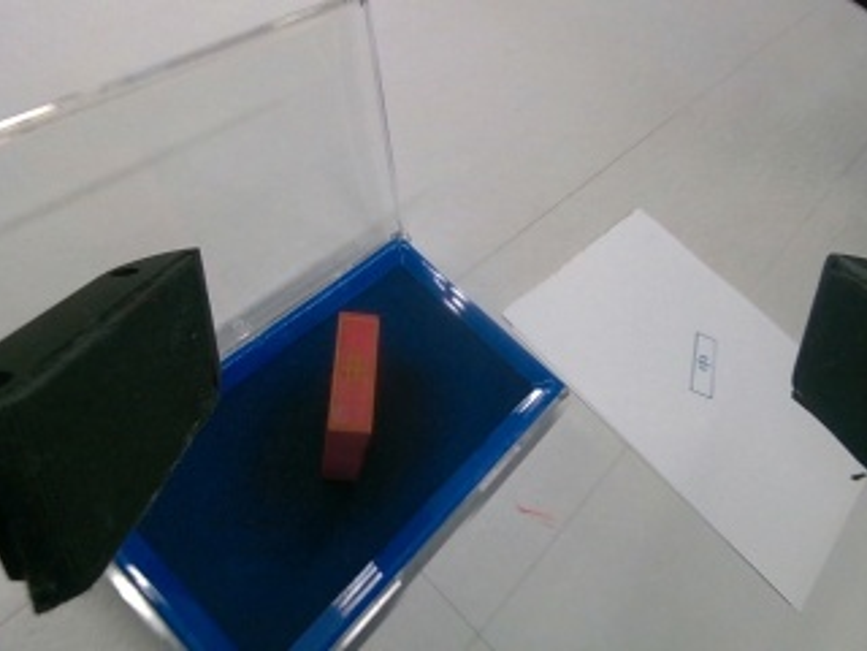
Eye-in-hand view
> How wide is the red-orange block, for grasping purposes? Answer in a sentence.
The width of the red-orange block is 1.0 cm.
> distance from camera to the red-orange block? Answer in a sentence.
From where the picture was taken, the red-orange block is about 14.3 cm away.
